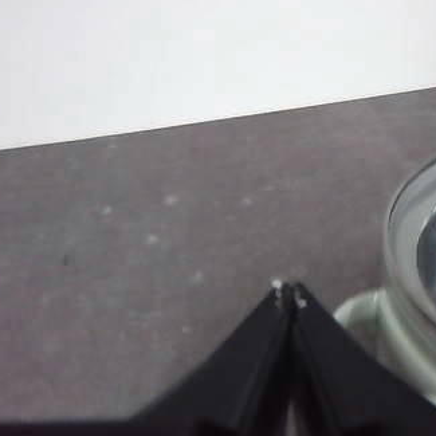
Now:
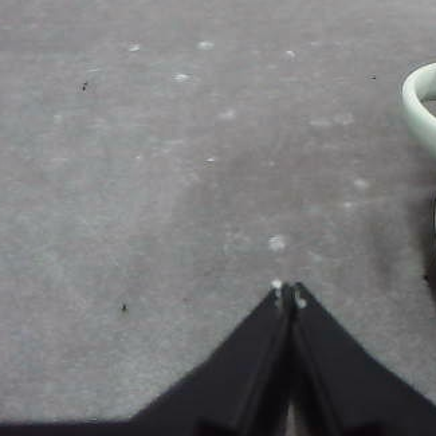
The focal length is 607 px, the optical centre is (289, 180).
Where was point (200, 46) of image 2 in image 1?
[166, 202]
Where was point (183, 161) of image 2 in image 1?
[160, 335]
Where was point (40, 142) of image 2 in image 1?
[31, 330]
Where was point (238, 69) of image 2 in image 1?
[201, 225]
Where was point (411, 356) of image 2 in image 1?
out of view
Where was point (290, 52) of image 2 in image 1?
[247, 201]
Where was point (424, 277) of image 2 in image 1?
out of view
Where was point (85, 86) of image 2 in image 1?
[65, 261]
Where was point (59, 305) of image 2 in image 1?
out of view
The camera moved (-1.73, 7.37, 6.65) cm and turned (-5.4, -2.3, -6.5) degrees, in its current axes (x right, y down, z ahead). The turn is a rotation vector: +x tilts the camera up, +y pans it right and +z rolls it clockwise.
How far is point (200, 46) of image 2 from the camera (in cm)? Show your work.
In image 1: (166, 202)
Lens distortion: small
Corrected for the turn = (166, 202) rotated by (5.4, 2.3, 6.5) degrees = (192, 132)
Parallax in y = 132 - 46 = 86 px
Pixels from centre = 132 - 180 = -48 px
Depth = (focal length × move down - pixels from centre × move ahead) / parallax = (607 × 7.37 - (-48) × 6.65) / 86 = (4473.59 - (-319.2)) / 86 = 4792.79 / 86 = 55.7 cm
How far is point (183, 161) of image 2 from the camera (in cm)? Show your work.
In image 1: (160, 335)
Lens distortion: small
Corrected for the turn = (160, 335) rotated by (5.4, 2.3, 6.5) degrees = (174, 261)
Parallax in y = 261 - 161 = 100 px
Pixels from centre = 261 - 180 = 81 px
Depth = (focal length × move down - pixels from centre × move ahead) / parallax = (607 × 7.37 - 81 × 6.65) / 100 = (4473.59 - 538.65) / 100 = 3934.94 / 100 = 39.3 cm
